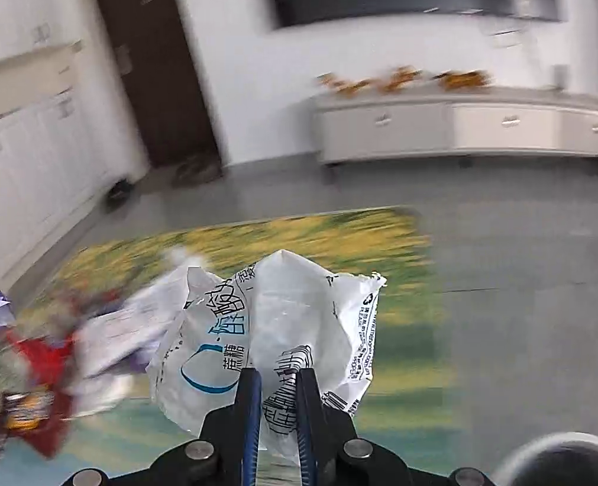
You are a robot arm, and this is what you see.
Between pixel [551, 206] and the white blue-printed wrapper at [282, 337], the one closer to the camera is the white blue-printed wrapper at [282, 337].
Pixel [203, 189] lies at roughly 212.1 cm from the camera.
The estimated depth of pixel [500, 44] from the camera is 150.7 cm.
